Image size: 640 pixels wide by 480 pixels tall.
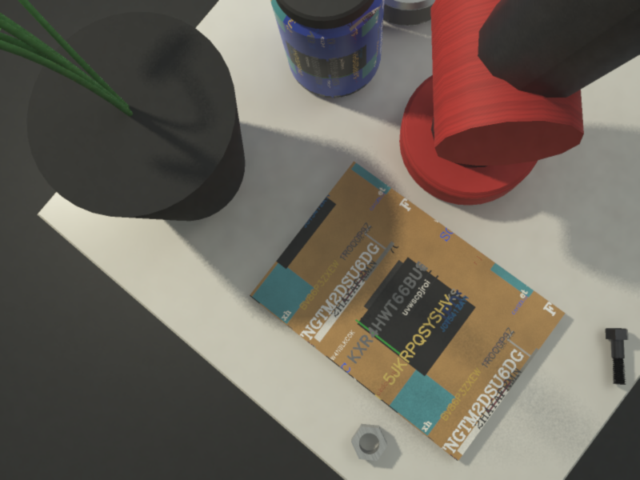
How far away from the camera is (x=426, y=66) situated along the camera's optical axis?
0.51 metres

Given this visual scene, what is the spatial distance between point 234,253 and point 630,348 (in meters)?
0.35

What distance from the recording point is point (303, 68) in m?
0.47

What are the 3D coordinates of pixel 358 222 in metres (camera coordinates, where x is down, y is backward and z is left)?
(-0.016, -0.487, -0.034)

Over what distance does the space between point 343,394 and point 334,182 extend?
0.19 metres

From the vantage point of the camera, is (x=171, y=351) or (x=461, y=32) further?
(x=171, y=351)

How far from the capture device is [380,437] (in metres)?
0.46

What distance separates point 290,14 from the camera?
39.4 centimetres

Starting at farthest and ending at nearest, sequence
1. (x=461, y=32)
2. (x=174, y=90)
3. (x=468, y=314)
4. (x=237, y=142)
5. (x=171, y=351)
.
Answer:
(x=171, y=351) > (x=468, y=314) > (x=237, y=142) > (x=174, y=90) > (x=461, y=32)

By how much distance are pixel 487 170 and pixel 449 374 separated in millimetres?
171

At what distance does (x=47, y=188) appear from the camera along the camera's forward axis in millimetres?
1175

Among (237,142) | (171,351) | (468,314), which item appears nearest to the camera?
(237,142)

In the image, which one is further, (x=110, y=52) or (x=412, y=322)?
(x=412, y=322)

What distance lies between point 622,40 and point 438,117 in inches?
4.69

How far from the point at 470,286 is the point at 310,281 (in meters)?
0.14

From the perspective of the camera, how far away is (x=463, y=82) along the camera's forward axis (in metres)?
0.33

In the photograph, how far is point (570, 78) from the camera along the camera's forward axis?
0.29 m

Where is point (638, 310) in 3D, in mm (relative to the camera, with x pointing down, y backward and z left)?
(59, -467, -266)

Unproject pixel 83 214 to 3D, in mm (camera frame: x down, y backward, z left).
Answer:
(-24, -519, 220)

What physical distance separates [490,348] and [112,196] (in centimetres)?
31.8

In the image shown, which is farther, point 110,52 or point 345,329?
point 345,329

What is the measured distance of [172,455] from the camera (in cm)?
107.2

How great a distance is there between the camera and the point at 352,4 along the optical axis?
1.264ft
